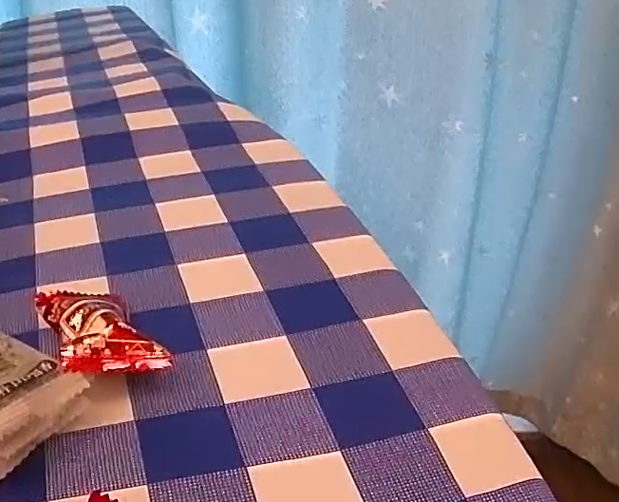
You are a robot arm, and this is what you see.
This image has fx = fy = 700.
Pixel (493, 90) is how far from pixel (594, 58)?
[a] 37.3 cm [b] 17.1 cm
[b] 17.1 cm

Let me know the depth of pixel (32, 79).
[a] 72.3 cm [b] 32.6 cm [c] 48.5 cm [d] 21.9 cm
[c] 48.5 cm

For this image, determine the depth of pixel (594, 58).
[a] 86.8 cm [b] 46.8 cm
[a] 86.8 cm

